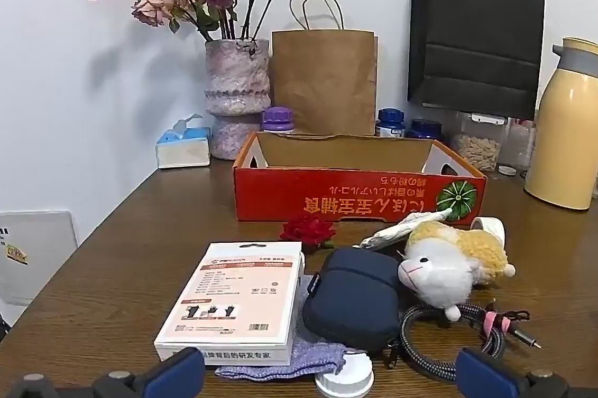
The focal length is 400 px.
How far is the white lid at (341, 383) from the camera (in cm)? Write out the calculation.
Actual size ~ 3.8 cm
Edges: (325, 396), (371, 362)
Size in pixels = sqrt((371 - 325)**2 + (396 - 362)**2) = 57 px
Distance = focal length * actual size / size in pixels = 400 * 3.8 / 57 = 26.7 cm
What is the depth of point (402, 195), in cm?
48.3
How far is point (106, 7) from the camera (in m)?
0.65
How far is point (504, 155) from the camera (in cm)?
85.8
